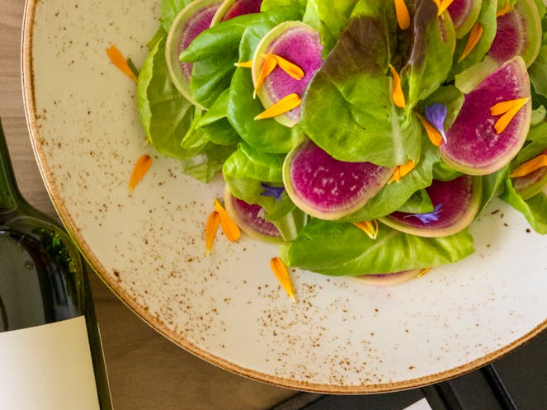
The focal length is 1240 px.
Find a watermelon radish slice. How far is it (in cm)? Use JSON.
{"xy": [480, 123], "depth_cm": 48.9}
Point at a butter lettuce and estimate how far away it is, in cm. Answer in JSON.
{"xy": [368, 252], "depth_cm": 50.5}
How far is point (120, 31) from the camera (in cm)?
49.7
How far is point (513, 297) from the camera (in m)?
0.515
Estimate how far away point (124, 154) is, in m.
0.503
